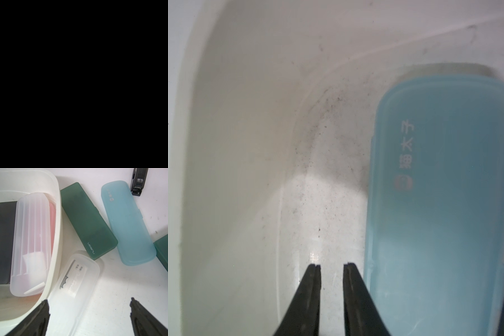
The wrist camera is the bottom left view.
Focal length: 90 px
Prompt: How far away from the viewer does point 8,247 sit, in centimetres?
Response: 21.5 centimetres

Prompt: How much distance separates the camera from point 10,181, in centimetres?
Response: 23.0 centimetres

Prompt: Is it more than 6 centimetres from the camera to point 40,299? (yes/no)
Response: yes

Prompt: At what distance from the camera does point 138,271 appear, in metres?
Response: 0.204 metres

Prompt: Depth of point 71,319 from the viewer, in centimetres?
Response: 19.3 centimetres

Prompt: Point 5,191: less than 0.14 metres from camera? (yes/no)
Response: no

